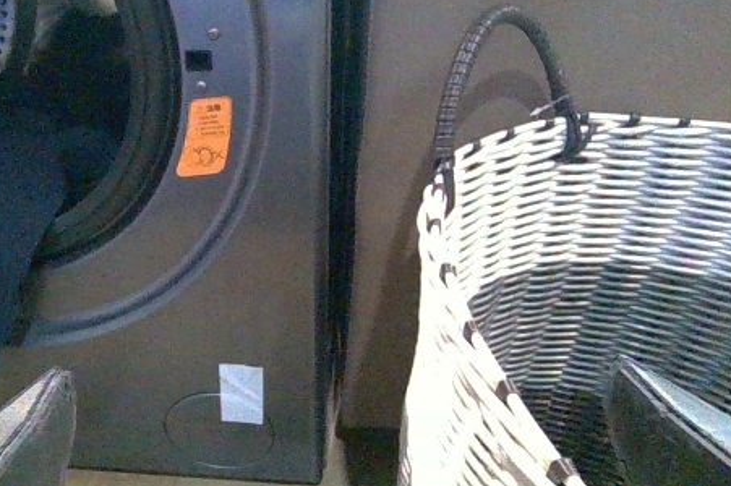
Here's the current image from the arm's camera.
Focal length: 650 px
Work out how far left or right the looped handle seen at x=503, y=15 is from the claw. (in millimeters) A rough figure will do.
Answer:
116 millimetres to the right
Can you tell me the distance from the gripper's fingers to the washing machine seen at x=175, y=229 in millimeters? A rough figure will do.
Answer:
382 millimetres
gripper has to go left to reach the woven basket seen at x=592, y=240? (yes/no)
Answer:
no
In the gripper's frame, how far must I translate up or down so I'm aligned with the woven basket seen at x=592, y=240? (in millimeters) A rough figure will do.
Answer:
163 millimetres down
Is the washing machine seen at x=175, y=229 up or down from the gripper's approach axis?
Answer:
down
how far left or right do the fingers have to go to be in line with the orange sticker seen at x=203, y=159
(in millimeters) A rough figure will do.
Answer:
55 millimetres to the left
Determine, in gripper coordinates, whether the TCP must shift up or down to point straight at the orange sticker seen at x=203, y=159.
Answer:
down
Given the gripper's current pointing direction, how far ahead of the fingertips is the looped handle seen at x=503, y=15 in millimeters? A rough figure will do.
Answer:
283 millimetres
